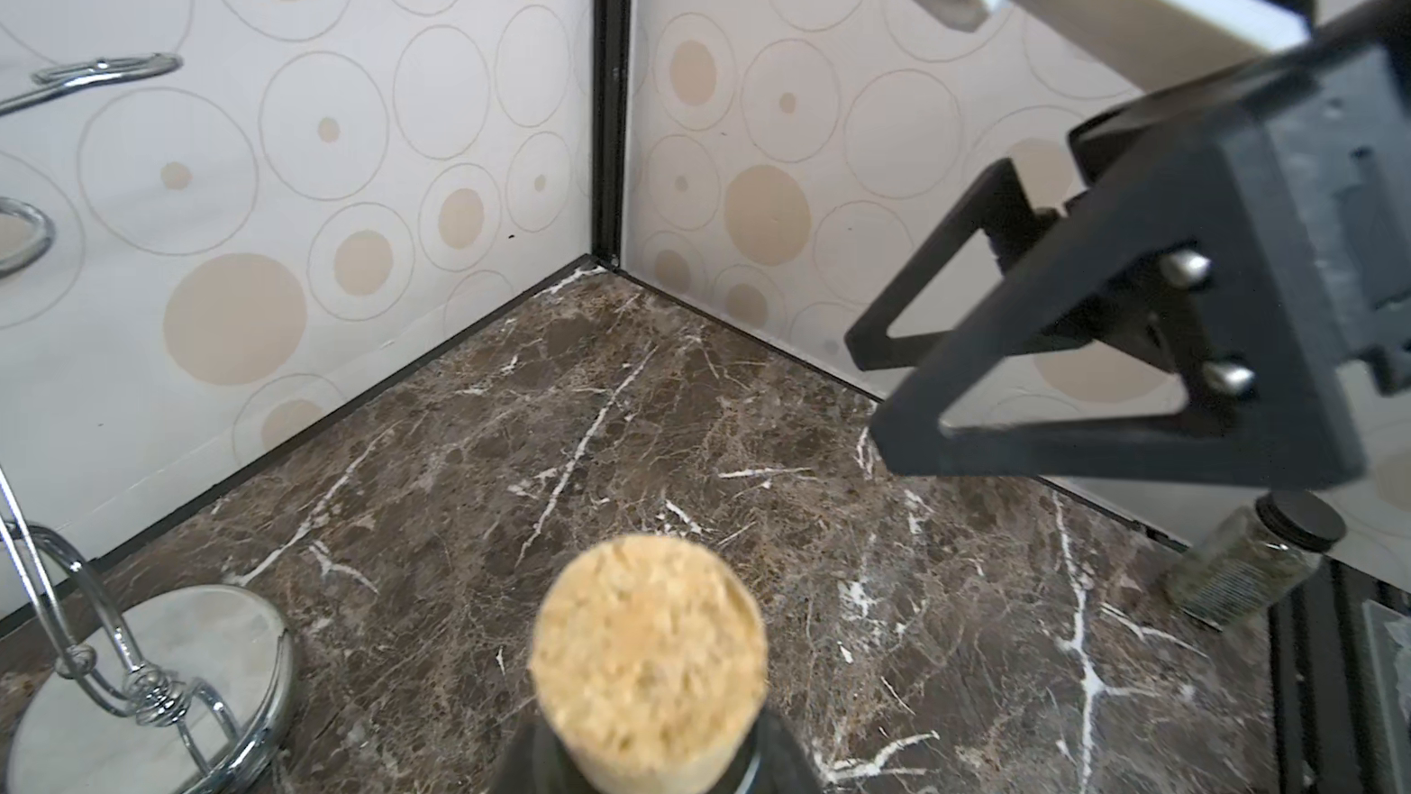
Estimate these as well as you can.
> How far does the cork lie from the point of view of this shot in inches? Just the number.
2.4
> Is the breadth of the cork smaller than 2 inches? Reply YES or NO.
YES.
